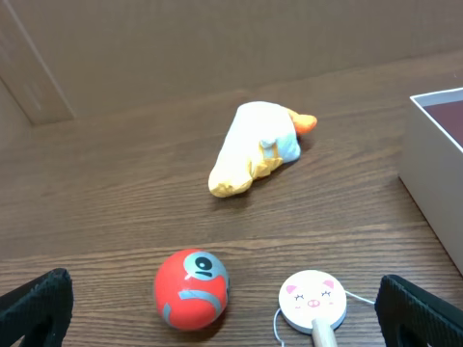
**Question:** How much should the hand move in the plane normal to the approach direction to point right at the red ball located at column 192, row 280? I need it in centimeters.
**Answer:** 2.4 cm to the left / 9.2 cm down

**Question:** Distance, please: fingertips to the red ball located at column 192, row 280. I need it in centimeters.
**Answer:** 13.4 cm

